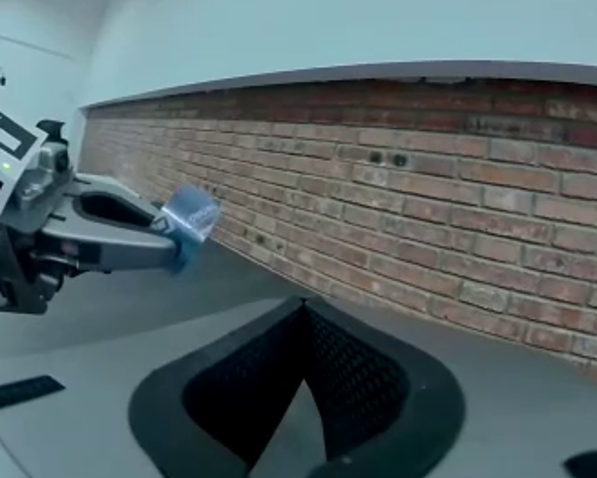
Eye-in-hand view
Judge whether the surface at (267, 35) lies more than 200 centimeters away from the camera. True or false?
false
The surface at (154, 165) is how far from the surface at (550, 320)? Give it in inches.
Around 76.4 inches, point to point.
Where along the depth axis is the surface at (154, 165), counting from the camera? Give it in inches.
Around 62.2 inches.
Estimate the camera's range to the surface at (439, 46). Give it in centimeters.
Somewhere near 46.8 centimeters.
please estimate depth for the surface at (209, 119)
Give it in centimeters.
About 120.7 centimeters.
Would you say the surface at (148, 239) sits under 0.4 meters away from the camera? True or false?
true
